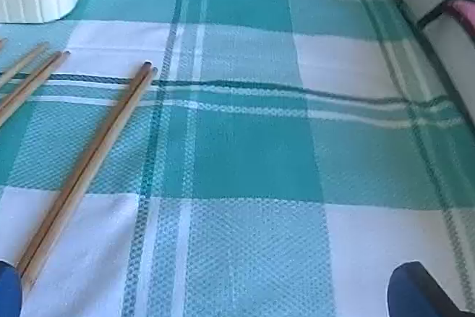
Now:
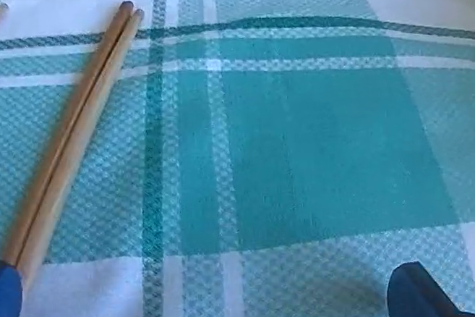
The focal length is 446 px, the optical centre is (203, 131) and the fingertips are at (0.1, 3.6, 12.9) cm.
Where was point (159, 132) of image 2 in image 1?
[157, 136]
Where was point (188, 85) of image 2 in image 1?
[176, 114]
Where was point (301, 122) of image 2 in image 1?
[239, 141]
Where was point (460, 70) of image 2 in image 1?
[353, 122]
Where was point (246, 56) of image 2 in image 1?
[213, 102]
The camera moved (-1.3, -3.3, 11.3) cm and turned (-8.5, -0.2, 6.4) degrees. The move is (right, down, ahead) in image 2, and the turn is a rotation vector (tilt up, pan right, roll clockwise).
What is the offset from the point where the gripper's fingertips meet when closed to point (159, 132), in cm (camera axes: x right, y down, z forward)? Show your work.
Same point in image 1: (157, 136)
Lens distortion: small
Corrected for the turn = (157, 136) rotated by (8.5, 0.2, -6.4) degrees = (155, 75)
Shift in y = 75 - 132 = -57 px
Pixels from centre = 75 - 131 = -56 px
Depth = (focal length * move down - pixels from centre * move ahead) / shift = (446 * (-3.3) - (-56) * 11.3) / (-57) = (-1471.8 - (-632.8)) / (-57) = -839 / (-57) = 14.7 cm
Right of the camera = (x - centre x) * depth / focal length = (159 - 203) * 14.7 / 446 = -1.5 cm
Down from the camera = (y - centre y) * depth / focal length = (132 - 131) * 14.7 / 446 = 0.0 cm
Offset = (right, down, depth) - fingertips = (-1.5, 0.0, 14.7) - (0.1, 3.6, 12.9) = (-1.6, -3.6, 1.8) cm
Would the fingertips close on that exact spot? no
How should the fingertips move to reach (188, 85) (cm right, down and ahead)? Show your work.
Same point in image 1: (176, 114)
Lens distortion: small
Corrected for the turn = (176, 114) rotated by (8.5, 0.2, -6.4) degrees = (172, 50)
Shift in y = 50 - 85 = -35 px
Pixels from centre = 50 - 131 = -81 px
Depth = (focal length * move down - pixels from centre * move ahead) / shift = (446 * (-3.3) - (-81) * 11.3) / (-35) = (-1471.8 - (-915.3)) / (-35) = -556.5 / (-35) = 15.9 cm
Right of the camera = (x - centre x) * depth / focal length = (188 - 203) * 15.9 / 446 = -0.5 cm
Down from the camera = (y - centre y) * depth / focal length = (85 - 131) * 15.9 / 446 = -1.6 cm
Offset = (right, down, depth) - fingertips = (-0.5, -1.6, 15.9) - (0.1, 3.6, 12.9) = (-0.6, -5.2, 3.0) cm
Would the fingertips close on that exact spot? no
